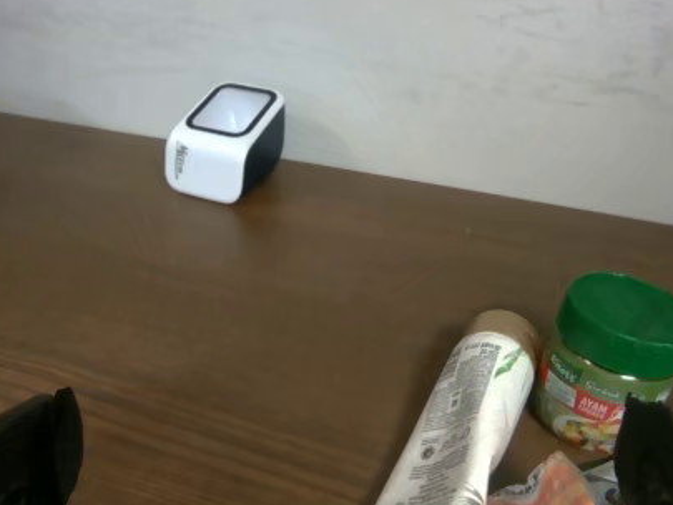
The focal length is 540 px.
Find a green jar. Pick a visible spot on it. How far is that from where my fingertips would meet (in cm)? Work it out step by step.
Where the fingertips would meet: pixel (334, 430), depth ≈ 9.5 cm
Green jar: pixel (615, 356), depth ≈ 26.9 cm
Forward = object depth − fingertip depth = 26.9 − 9.5 = 17.4 cm
Right of the fingertips ≈ 14.1 cm
Down from the fingertips ≈ 2.8 cm
Total distance = √(forward² + right² + down²) = √(17.4² + 14.1² + 2.8²) = 22.6 cm
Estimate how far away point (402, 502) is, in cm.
23.9
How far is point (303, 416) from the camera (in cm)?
31.6
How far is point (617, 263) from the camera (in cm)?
49.5
